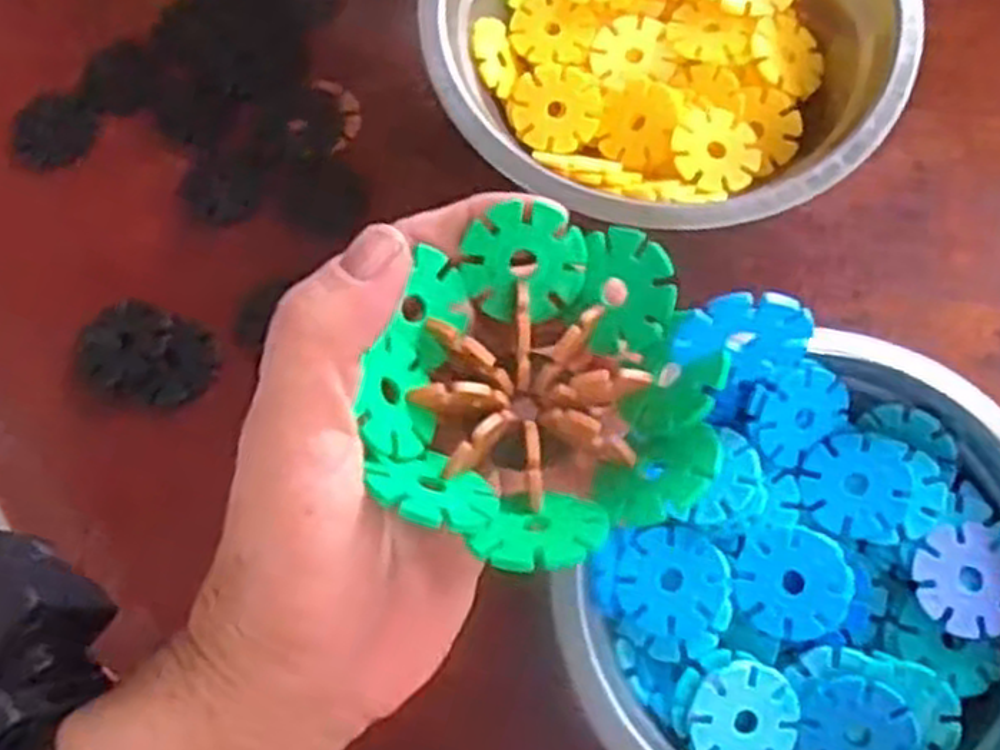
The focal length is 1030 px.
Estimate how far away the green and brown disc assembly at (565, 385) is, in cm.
24.6
